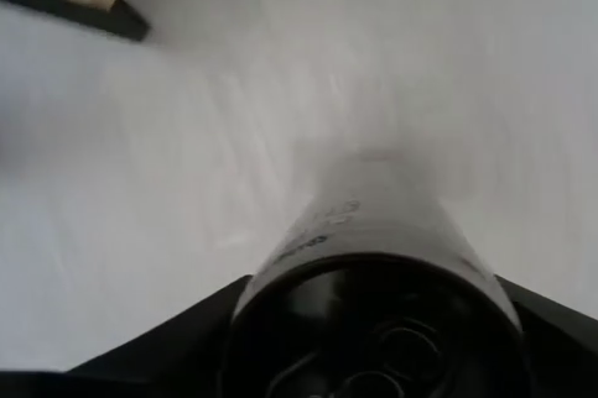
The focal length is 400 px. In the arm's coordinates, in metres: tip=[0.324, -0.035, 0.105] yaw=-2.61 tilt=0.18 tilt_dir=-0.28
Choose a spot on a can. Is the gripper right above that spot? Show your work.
Can: pixel (375, 352)
Going straight down, the gripper lands at: (364, 290)
Gap right in the image ~ 0.003 m
Gap up in the image ~ 0.004 m
Image right, in the arm's axes = (cos(yaw), sin(yaw)) = (cos(-2.61), sin(-2.61)) = (-0.862, -0.507)
Image up, in the arm's axes = (-sin(yaw), cos(yaw)) = (0.507, -0.862)
Move = gap right * image right + gap up * image up = 0.003 * (-0.862, -0.507) + 0.004 * (0.507, -0.862) = (-0.001, -0.005) m
New position = tip + move = (0.324, -0.035) + (-0.001, -0.005) = (0.323, -0.040) m
Length of the move = sqrt((-0.001)**2 + (-0.005)**2) = 0.005 m
Lined up (within 0.02 m)? 0.005 < 0.02, so yes
